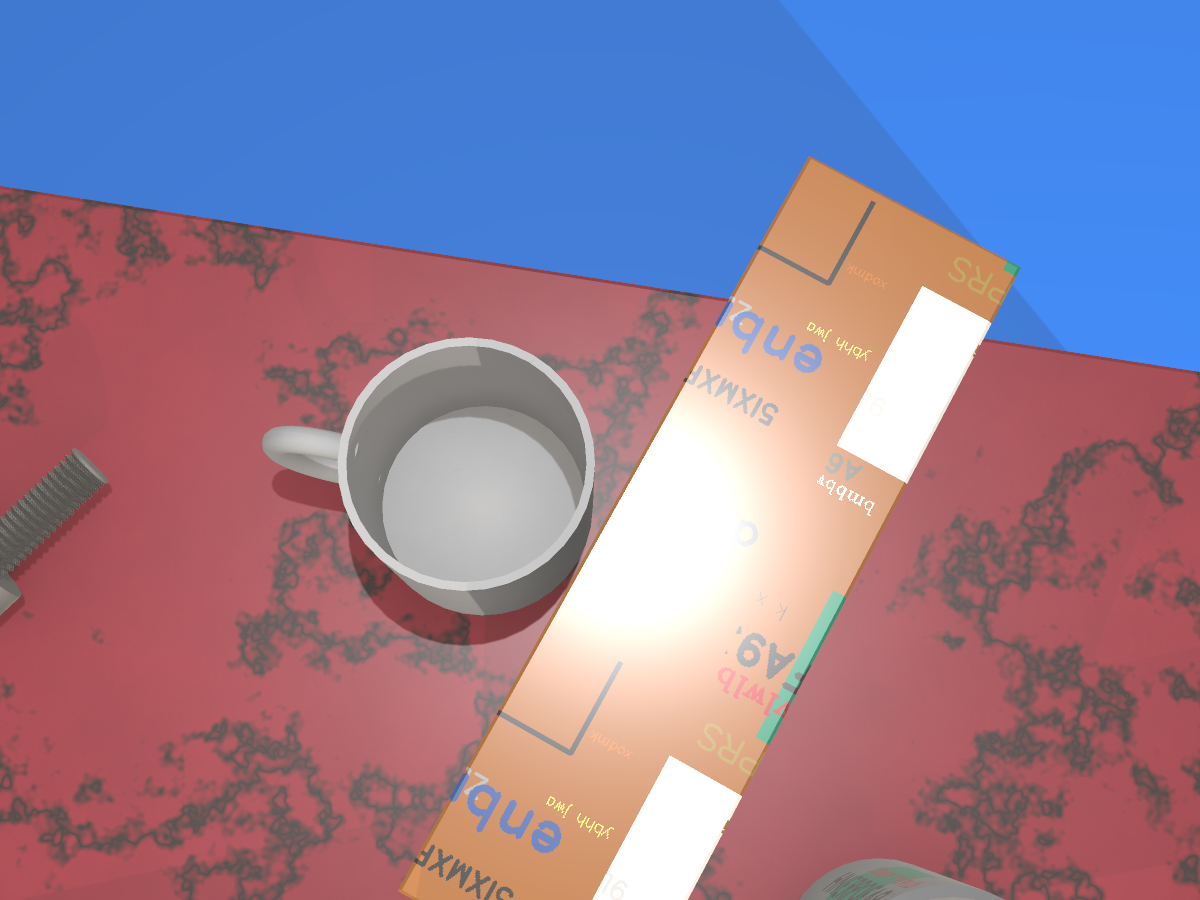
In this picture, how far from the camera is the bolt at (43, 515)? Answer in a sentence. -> In camera coordinates, the bolt at (43, 515) has a depth of 63.6 cm.
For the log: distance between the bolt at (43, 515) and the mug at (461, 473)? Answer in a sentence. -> The actual distance between the bolt at (43, 515) and the mug at (461, 473) is close to 16.6 cm.
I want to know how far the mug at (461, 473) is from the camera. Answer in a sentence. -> From where the picture was taken, the mug at (461, 473) is about 66.3 cm away.
